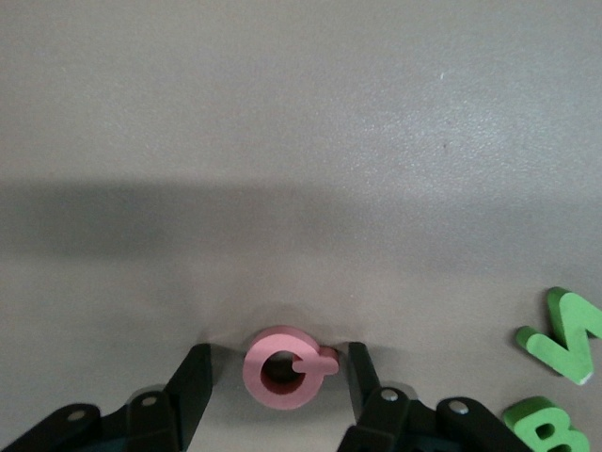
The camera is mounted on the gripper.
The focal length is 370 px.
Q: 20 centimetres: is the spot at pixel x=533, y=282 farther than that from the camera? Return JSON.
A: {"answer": false}
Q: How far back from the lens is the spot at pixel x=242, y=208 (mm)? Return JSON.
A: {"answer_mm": 145}
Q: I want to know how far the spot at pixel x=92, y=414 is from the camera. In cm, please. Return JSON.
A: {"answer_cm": 10.4}
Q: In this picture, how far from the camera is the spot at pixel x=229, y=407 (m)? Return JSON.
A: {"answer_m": 0.156}
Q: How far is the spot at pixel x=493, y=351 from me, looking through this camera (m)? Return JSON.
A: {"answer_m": 0.153}
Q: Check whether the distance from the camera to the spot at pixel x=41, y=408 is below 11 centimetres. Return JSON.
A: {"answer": false}
